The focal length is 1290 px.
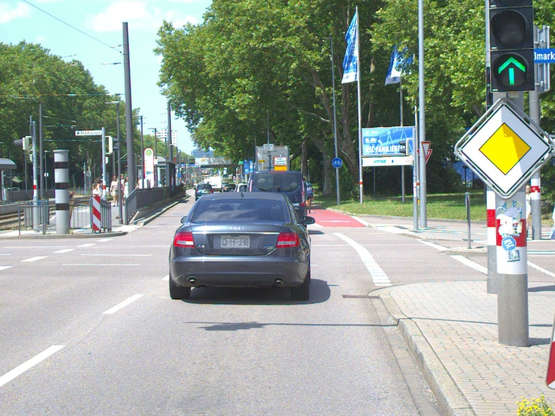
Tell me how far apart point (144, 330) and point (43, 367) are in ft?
9.34

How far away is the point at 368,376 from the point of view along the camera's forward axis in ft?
34.5

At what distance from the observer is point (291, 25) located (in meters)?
73.0

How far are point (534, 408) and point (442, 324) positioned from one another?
19.9 ft

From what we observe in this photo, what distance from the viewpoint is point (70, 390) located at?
9.66m

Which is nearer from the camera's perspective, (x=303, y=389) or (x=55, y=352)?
(x=303, y=389)

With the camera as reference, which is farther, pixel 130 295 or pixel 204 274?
pixel 130 295

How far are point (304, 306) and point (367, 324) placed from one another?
1.99 m

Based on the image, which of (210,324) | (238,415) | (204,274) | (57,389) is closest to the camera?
(238,415)

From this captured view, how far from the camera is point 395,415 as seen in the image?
8754 millimetres

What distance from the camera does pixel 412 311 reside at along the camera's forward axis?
15835 millimetres

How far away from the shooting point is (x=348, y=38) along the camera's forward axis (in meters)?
79.2

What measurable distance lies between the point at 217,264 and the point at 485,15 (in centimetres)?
5074

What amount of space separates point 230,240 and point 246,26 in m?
60.5

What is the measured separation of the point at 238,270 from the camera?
15682mm

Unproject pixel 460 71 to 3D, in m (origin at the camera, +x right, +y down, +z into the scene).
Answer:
(7.71, -5.70, 54.23)

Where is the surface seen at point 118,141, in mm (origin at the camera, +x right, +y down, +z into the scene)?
(-5537, -2308, 44712)

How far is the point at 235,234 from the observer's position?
1567 cm

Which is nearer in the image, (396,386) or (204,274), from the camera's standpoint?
(396,386)

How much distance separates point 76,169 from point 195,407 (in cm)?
2934

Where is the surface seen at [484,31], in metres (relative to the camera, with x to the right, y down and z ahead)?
(9.43, -8.00, 58.66)

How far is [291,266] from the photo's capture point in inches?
620

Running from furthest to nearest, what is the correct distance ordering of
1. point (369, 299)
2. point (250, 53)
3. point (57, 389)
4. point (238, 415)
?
point (250, 53), point (369, 299), point (57, 389), point (238, 415)
